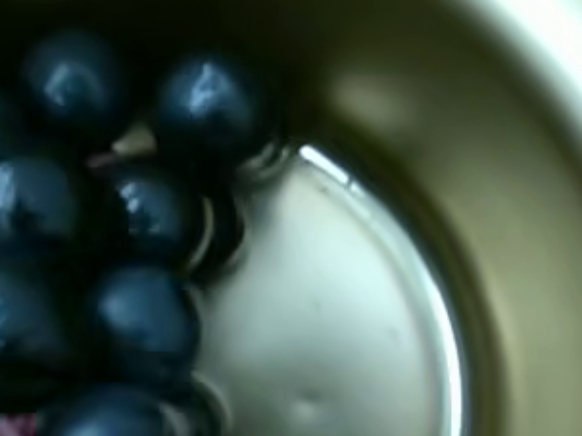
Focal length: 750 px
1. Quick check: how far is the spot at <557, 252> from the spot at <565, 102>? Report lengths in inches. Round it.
1 inch
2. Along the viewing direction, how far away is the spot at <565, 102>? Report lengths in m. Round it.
0.09 meters
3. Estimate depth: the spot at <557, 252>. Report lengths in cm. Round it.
11 centimeters
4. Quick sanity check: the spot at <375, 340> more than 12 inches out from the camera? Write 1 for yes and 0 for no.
0
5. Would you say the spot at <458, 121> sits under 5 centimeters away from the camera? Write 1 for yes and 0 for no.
0
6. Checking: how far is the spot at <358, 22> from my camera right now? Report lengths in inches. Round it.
5 inches
